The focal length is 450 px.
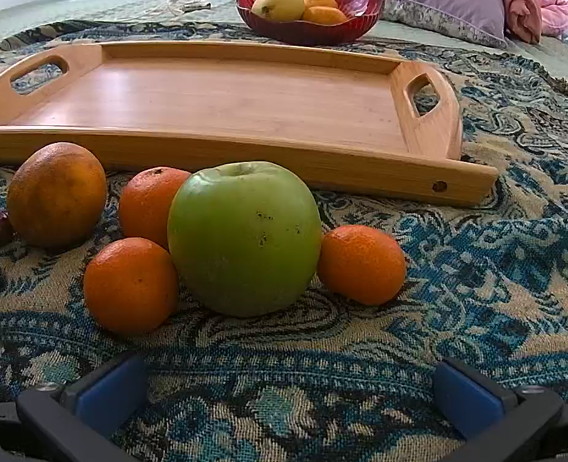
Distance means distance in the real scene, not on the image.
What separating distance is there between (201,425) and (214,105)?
256 mm

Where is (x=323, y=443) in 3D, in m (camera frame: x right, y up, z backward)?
(0.011, -0.061, -0.122)

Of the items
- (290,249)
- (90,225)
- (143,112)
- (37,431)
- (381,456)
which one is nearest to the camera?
(37,431)

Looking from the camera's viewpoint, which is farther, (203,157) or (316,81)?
(316,81)

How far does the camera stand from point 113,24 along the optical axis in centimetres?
64.4

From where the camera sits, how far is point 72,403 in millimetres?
84

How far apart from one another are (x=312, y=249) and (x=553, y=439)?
98mm

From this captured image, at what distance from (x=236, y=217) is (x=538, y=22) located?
1114 millimetres

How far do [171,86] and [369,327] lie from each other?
0.29 meters

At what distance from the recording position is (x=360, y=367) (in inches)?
5.79

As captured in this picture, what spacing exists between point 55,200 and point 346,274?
125 millimetres

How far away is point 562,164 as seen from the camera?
0.976 ft

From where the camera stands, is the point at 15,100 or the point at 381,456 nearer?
the point at 381,456

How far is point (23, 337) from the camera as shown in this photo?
0.492 ft

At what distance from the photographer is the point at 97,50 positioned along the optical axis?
0.44 m

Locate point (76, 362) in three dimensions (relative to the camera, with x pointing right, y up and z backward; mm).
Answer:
(-73, -46, -144)

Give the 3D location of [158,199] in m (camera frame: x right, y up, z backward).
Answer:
(-0.052, 0.013, -0.184)

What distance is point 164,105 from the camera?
1.077ft

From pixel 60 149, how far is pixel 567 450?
216 mm

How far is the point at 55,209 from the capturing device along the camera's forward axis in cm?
18.0

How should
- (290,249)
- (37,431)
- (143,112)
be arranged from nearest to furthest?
(37,431) → (290,249) → (143,112)

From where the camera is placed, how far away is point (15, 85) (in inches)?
15.76

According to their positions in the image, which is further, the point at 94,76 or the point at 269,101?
the point at 94,76
